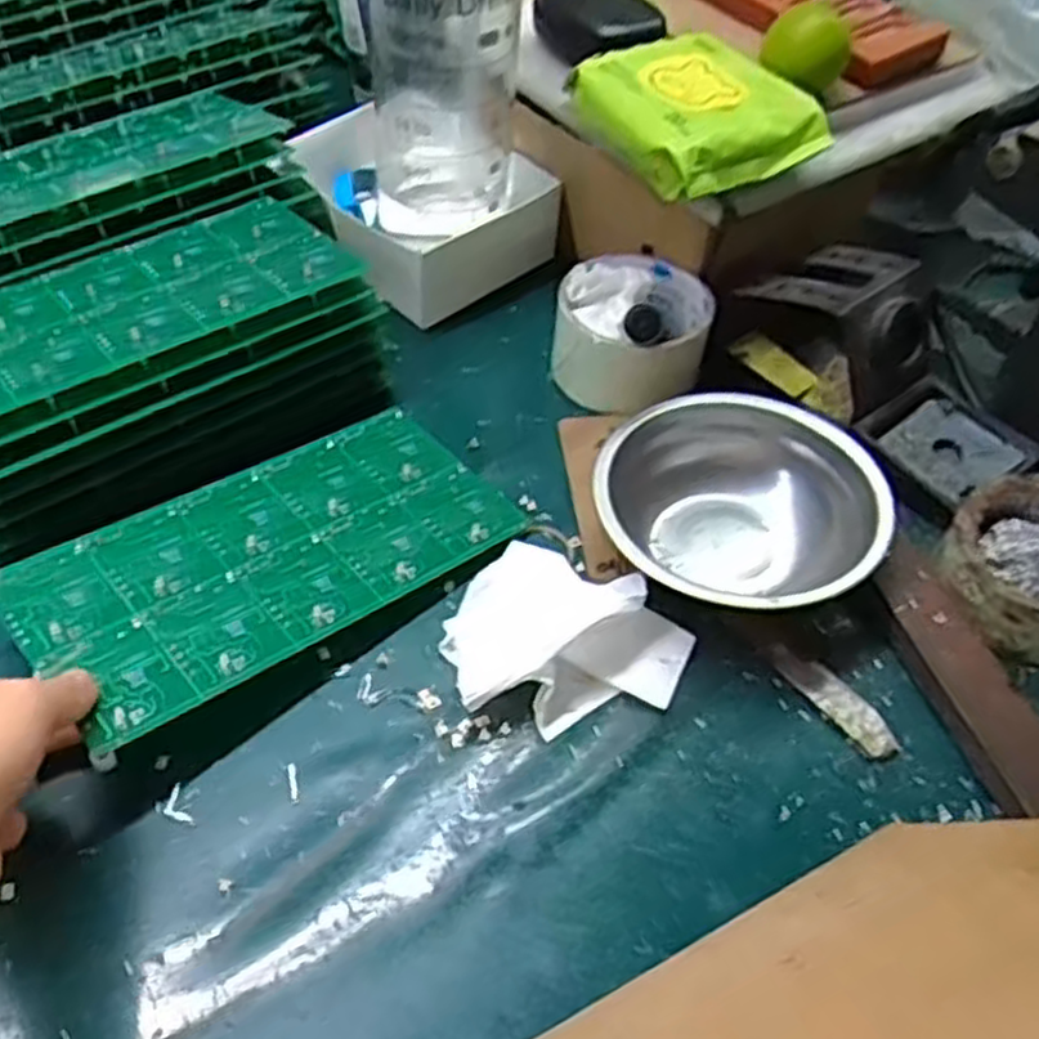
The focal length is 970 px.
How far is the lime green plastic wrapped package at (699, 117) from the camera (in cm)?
50.1
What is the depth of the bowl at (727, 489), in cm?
44.4
